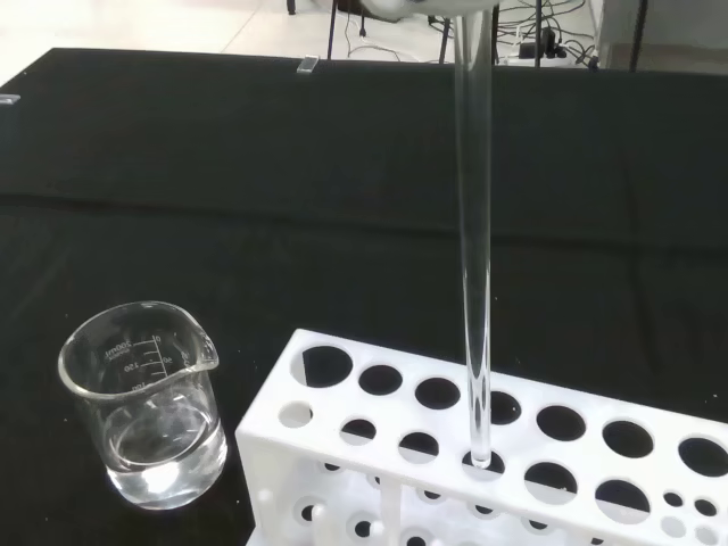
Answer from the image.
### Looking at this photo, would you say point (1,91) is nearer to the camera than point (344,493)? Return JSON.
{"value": false}

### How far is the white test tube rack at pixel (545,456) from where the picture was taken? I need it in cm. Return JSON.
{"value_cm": 29.9}

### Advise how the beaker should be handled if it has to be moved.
Grip it gently around its sides and keep it upright, since it is glass and holds liquid.

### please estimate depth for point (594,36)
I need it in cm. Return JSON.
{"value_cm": 267.8}

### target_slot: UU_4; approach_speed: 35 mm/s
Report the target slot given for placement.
UU_4

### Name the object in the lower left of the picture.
It is a clear glass beaker with some clear liquid in it.

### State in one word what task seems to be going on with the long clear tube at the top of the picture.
Insertion

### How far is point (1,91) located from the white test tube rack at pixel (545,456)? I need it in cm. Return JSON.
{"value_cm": 76.6}

